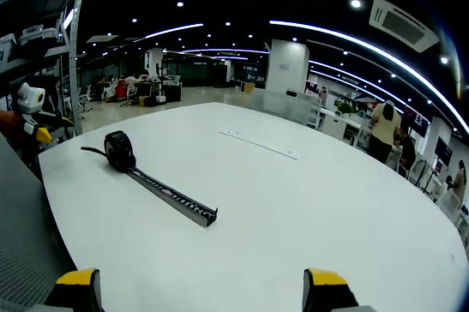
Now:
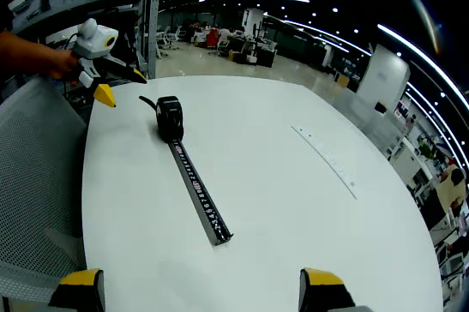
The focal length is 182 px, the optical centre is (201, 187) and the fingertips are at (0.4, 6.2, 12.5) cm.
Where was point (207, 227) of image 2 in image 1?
[192, 215]
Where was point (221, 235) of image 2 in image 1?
[208, 215]
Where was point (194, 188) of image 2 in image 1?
[165, 193]
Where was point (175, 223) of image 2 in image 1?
[162, 224]
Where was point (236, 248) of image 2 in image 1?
[223, 222]
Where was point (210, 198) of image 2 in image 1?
[183, 195]
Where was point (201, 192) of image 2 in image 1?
[173, 194]
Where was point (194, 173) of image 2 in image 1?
[159, 184]
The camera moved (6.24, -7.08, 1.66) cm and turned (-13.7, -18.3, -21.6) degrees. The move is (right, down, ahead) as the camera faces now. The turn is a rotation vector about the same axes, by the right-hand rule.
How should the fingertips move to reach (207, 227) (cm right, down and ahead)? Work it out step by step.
In image 1: (192, 215)
Lens distortion: small
Without the rotation = (192, 215) rotated by (13.7, 18.3, 21.6) degrees = (248, 178)
Disparity in y = 178 - 227 = -49 px
Pixels from centre = 178 - 187 = -9 px
Depth = (focal length * move down - pixels from centre * move ahead) / disparity = (182 * (-7.08) - (-9) * 1.66) / (-49) = (-1288.56 - (-14.94)) / (-49) = -1273.62 / (-49) = 26.0 cm
Right of the camera ~ 0.9 cm
Down from the camera ~ 5.9 cm
Offset = (right, down, depth) - fingertips = (0.9, 5.9, 26.0) - (0.4, 6.2, 12.5) = (0.5, -0.3, 13.5) cm
Between the fingers? no
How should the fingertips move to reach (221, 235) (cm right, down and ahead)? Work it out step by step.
In image 1: (208, 215)
Lens distortion: small
Without the rotation = (208, 215) rotated by (13.7, 18.3, 21.6) degrees = (264, 184)
Disparity in y = 184 - 235 = -51 px
Pixels from centre = 184 - 187 = -3 px
Depth = (focal length * move down - pixels from centre * move ahead) / disparity = (182 * (-7.08) - (-3) * 1.66) / (-51) = (-1288.56 - (-4.98)) / (-51) = -1283.58 / (-51) = 25.2 cm
Right of the camera ~ 2.8 cm
Down from the camera ~ 7.0 cm
Offset = (right, down, depth) - fingertips = (2.8, 7.0, 25.2) - (0.4, 6.2, 12.5) = (2.4, 0.8, 12.7) cm
Between the fingers? no
